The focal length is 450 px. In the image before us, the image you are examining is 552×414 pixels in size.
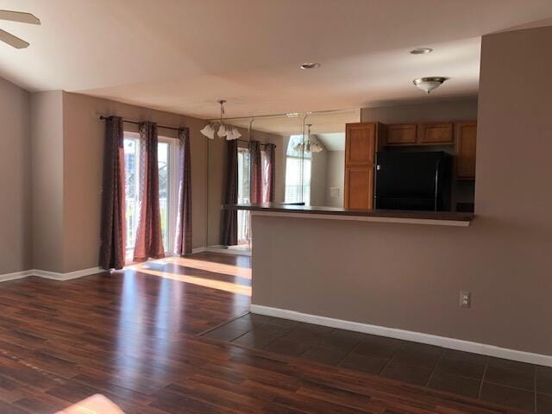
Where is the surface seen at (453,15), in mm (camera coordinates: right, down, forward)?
(1188, -1281, 3031)

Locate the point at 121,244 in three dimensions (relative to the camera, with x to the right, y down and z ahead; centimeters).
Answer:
(-206, 50, 600)

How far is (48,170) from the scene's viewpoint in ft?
18.0

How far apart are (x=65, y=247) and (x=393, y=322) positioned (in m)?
3.95

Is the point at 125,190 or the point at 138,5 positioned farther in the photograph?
the point at 125,190

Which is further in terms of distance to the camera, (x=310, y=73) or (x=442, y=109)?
(x=442, y=109)

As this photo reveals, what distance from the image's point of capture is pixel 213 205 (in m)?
7.73

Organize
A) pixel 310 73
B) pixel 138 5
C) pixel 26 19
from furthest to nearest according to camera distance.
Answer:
pixel 310 73 > pixel 138 5 > pixel 26 19

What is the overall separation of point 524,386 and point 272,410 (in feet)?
5.24

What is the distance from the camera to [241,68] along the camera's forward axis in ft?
13.6

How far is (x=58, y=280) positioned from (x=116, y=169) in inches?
60.5

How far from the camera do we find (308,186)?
21.3 ft

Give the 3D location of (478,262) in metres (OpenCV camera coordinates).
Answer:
(1.48, 0.41, 3.32)

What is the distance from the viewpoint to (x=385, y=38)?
3.39m

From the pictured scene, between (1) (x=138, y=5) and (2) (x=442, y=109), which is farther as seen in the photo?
(2) (x=442, y=109)

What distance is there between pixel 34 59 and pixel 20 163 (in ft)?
4.63

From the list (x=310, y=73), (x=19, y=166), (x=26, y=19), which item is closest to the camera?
(x=26, y=19)

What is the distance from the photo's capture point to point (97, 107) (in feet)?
18.9

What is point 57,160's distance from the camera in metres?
5.39

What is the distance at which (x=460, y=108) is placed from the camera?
17.9 feet

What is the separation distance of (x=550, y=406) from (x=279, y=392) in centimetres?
154

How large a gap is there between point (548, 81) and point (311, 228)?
206cm

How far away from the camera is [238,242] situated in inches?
302
